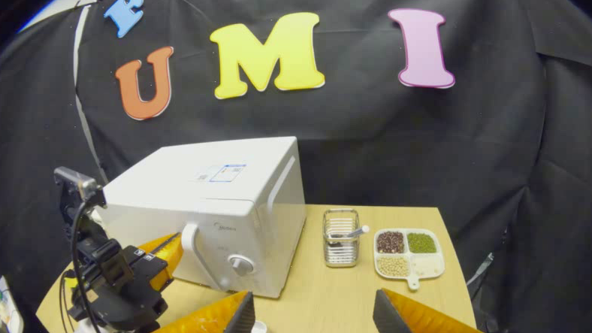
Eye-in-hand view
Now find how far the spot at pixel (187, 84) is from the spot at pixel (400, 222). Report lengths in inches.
33.5

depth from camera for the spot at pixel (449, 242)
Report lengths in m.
0.484

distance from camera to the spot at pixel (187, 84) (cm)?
74.5

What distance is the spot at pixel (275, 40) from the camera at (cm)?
64.3

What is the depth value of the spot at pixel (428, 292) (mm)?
362

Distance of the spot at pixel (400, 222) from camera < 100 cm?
Yes

